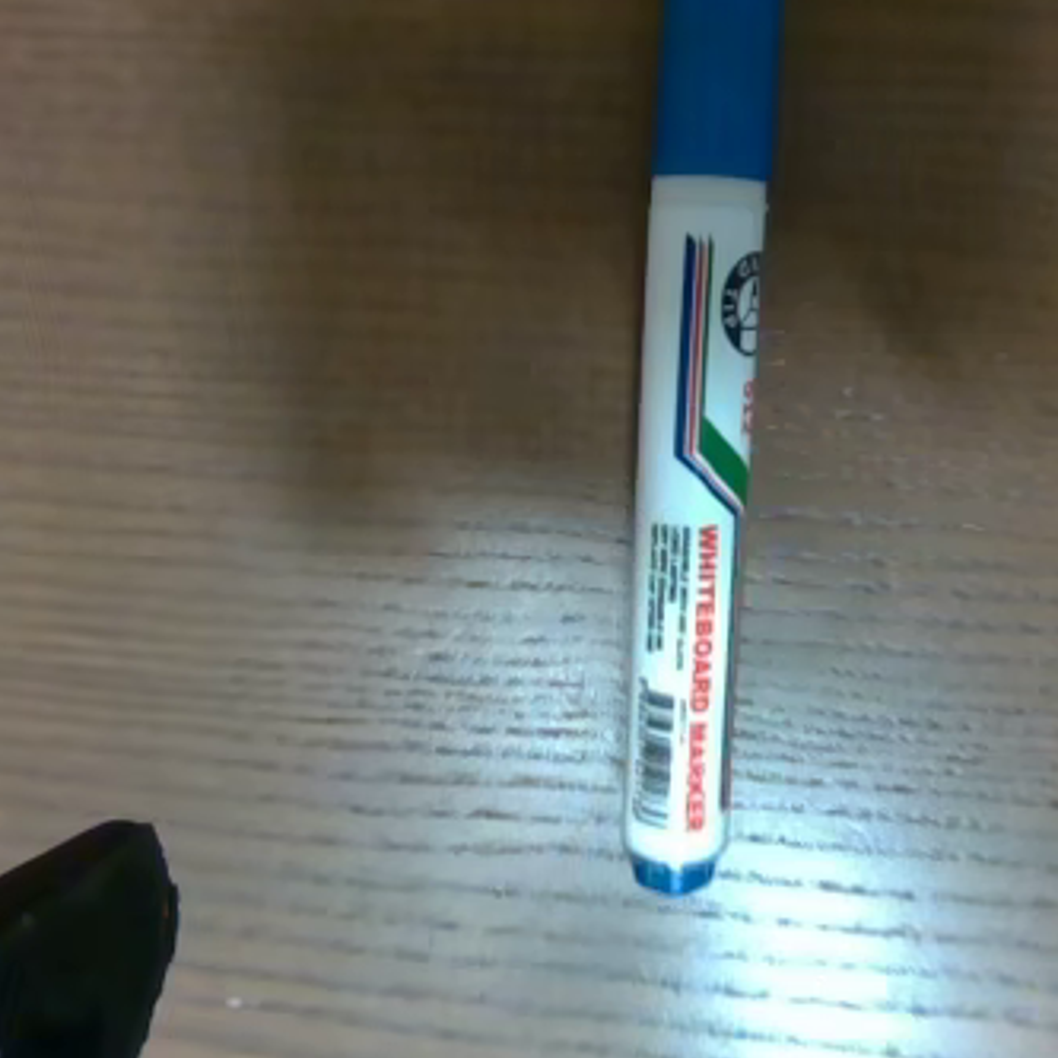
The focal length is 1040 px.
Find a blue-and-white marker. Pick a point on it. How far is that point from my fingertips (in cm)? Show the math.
Where the fingertips would meet: pixel (631, 886), depth ~ 9.5 cm
Blue-and-white marker: pixel (719, 30), depth ~ 12.4 cm
Ahead = object depth - fingertip depth = 12.4 - 9.5 = 2.9 cm
Right of the fingertips ~ 1.0 cm
Down from the fingertips ~ -9.3 cm
Straight-line distance = sqrt(ahead**2 + right**2 + down**2) = sqrt(2.9**2 + 1.0**2 + (-9.3)**2) = 9.8 cm
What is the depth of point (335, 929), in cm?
16.9
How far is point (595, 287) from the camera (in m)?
0.14
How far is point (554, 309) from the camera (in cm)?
14.5
